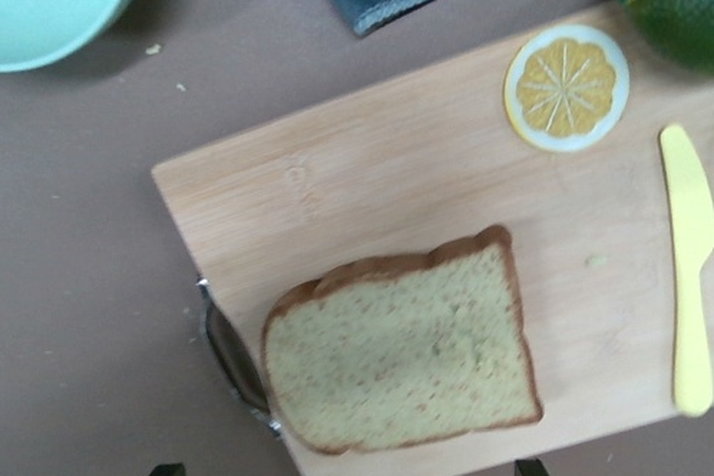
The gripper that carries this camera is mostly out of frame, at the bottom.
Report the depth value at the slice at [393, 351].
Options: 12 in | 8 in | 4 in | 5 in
12 in
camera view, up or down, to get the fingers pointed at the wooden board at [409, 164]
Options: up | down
up
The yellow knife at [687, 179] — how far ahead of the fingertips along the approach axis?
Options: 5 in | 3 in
5 in
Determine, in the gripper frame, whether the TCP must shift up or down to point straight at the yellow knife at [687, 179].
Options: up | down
up
